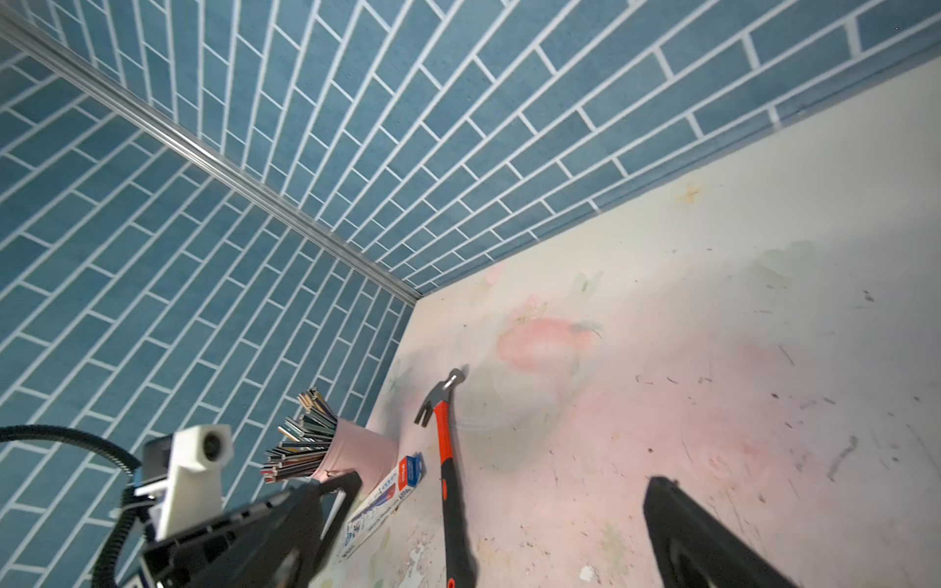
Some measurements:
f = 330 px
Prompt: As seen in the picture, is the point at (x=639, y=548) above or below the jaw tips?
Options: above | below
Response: below

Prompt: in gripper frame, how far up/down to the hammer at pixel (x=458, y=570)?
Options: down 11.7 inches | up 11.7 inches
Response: down 11.7 inches

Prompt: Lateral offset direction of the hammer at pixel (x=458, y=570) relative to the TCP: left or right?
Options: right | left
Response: left

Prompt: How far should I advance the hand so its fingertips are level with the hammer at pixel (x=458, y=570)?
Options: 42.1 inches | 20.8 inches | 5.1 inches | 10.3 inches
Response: 5.1 inches

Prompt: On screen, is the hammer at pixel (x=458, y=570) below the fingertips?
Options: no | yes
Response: yes

